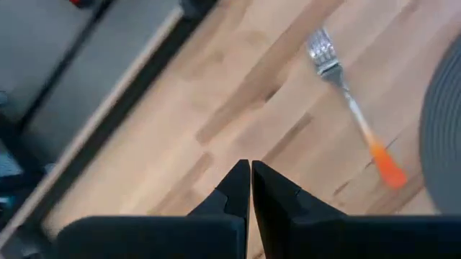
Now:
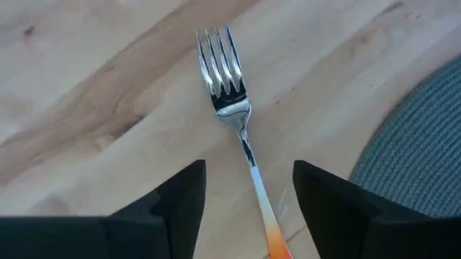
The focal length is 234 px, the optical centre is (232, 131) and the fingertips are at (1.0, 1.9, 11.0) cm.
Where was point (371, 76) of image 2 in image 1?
[425, 29]
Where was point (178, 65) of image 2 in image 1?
[296, 53]
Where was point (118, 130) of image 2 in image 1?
[267, 96]
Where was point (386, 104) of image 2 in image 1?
[442, 46]
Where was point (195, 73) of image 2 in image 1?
[305, 55]
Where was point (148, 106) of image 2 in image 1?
[282, 80]
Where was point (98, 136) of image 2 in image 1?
[257, 101]
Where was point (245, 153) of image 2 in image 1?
[344, 95]
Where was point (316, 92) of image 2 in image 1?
[384, 49]
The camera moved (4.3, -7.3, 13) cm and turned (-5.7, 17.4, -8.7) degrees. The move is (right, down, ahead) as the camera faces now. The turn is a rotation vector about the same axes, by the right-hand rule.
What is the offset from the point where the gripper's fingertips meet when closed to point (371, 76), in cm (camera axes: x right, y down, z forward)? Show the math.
Same point in image 1: (425, 29)
Lens distortion: small
Corrected for the turn = (425, 29) rotated by (5.7, -17.4, 8.7) degrees = (344, 43)
Parallax in y = 43 - 76 = -33 px
Pixels from centre = 43 - 131 = -88 px
Depth = (focal length * move down - pixels from centre * move ahead) / parallax = (234 * (-7.3) - (-88) * 13) / (-33) = (-1708.2 - (-1144)) / (-33) = -564.2 / (-33) = 17.1 cm
Right of the camera = (x - centre x) * depth / focal length = (371 - 232) * 17.1 / 234 = 10.2 cm
Down from the camera = (y - centre y) * depth / focal length = (76 - 131) * 17.1 / 234 = -4.0 cm
From the fingertips = (right, down, depth) - fingertips = (10.2, -4.0, 17.1) - (1.0, 1.9, 11.0) = (9.2, -5.9, 6.1) cm
Between the fingers? no
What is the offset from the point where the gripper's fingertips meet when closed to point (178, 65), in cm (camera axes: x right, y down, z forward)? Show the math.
Same point in image 1: (296, 53)
Lens distortion: small
Corrected for the turn = (296, 53) rotated by (5.7, -17.4, 8.7) degrees = (237, 35)
Parallax in x = 237 - 178 = 59 px
Pixels from centre = 237 - 232 = 5 px
Depth = (focal length * move right - pixels from centre * move ahead) / parallax = (234 * 4.3 - 5 * 13) / 59 = (1006.2 - 65) / 59 = 941.2 / 59 = 16.0 cm
Right of the camera = (x - centre x) * depth / focal length = (178 - 232) * 16.0 / 234 = -3.7 cm
Down from the camera = (y - centre y) * depth / focal length = (65 - 131) * 16.0 / 234 = -4.5 cm
From the fingertips = (right, down, depth) - fingertips = (-3.7, -4.5, 16.0) - (1.0, 1.9, 11.0) = (-4.7, -6.4, 5.0) cm
Between the fingers? no
